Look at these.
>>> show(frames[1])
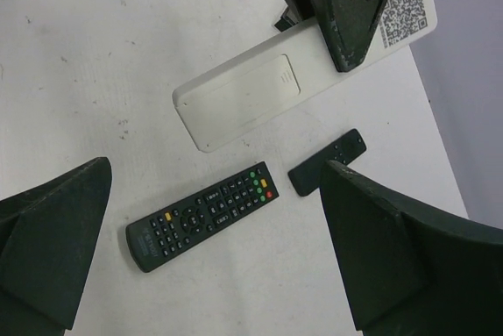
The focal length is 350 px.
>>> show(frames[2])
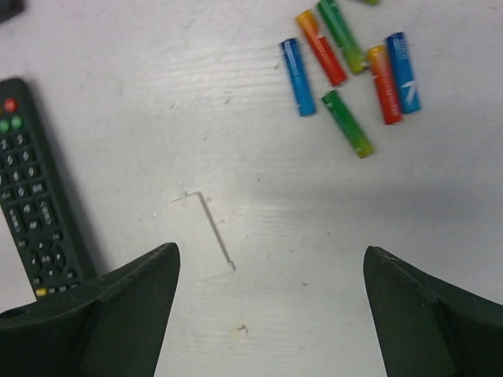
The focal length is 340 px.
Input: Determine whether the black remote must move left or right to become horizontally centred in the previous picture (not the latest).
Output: Right
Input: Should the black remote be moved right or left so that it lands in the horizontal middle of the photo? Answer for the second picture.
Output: Right
